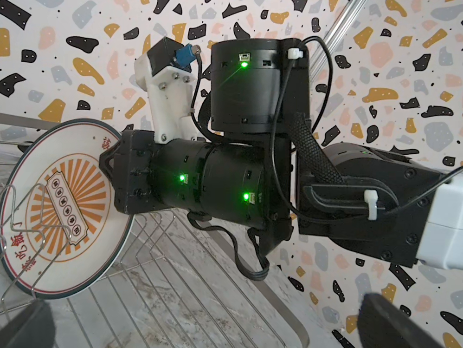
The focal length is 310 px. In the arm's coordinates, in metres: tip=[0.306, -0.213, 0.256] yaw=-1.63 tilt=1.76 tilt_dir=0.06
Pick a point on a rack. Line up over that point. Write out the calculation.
Rack: at (175, 330)
Going straight down, the gripper lands: below the picture
Gap right in the picture ≈ 0.104 m
Gap up in the picture ≈ 0.268 m
Picture right, in the arm's axes = (cos(yaw), sin(yaw)) = (cos(-1.63), sin(-1.63)) = (-0.059, -0.998)
Picture up, in the arm's axes = (-sin(yaw), cos(yaw)) = (0.998, -0.059)
Move = gap right × picture right + gap up × picture up = 0.104 × (-0.059, -0.998) + 0.268 × (0.998, -0.059) = (0.261, -0.120) m
New position = tip + move = (0.306, -0.213) + (0.261, -0.120) = (0.567, -0.333) m
Length of the move = √(0.261² + (-0.120)²) = 0.287 m
Lined up before moving (within 0.02 m)? 0.287 ≥ 0.02, so no
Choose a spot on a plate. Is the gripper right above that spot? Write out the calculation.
Plate: at (63, 230)
Going straight down, the gripper lands: below the picture
Gap right in the picture ≈ -0.077 m
Gap up in the picture ≈ 0.232 m
Picture right, in the arm's axes = (cos(yaw), sin(yaw)) = (cos(-1.63), sin(-1.63)) = (-0.059, -0.998)
Picture up, in the arm's axes = (-sin(yaw), cos(yaw)) = (0.998, -0.059)
Move = gap right × picture right + gap up × picture up = -0.077 × (-0.059, -0.998) + 0.232 × (0.998, -0.059) = (0.236, 0.063) m
New position = tip + move = (0.306, -0.213) + (0.236, 0.063) = (0.542, -0.150) m
Length of the move = √(0.236² + 0.063²) = 0.244 m
Lined up (within 0.02 m)? 0.244 ≥ 0.02, so no
